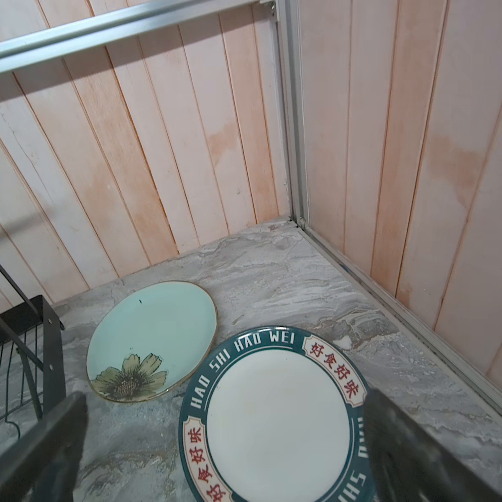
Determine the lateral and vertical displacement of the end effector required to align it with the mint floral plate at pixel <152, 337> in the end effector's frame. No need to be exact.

left: 10 cm; down: 22 cm

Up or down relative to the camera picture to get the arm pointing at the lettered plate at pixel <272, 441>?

down

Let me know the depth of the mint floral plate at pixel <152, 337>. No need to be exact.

around 42 cm

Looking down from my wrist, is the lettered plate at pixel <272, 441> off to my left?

nope

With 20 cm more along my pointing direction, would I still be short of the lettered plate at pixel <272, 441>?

nope

